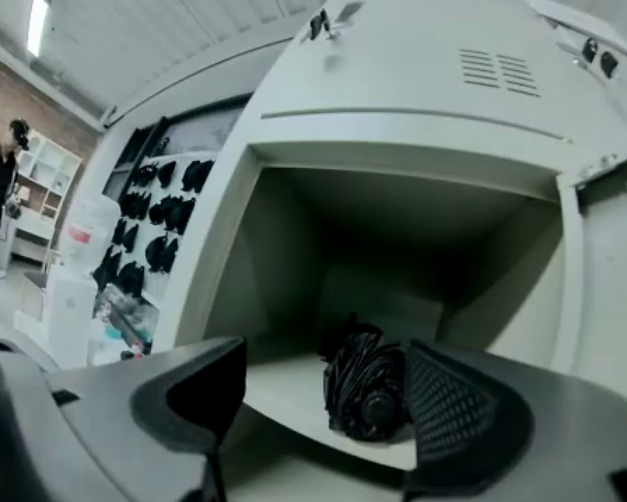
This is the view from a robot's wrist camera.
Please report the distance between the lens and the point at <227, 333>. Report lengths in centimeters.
Estimated at 23.7 centimeters.
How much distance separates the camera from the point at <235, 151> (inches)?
6.9 inches from the camera.
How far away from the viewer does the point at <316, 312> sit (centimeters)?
51.2 centimeters from the camera.
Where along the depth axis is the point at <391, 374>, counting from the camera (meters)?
It's about 0.131 meters away.
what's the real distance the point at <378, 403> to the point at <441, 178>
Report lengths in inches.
They're about 6.6 inches apart.
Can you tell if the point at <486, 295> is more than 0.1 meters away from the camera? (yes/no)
yes
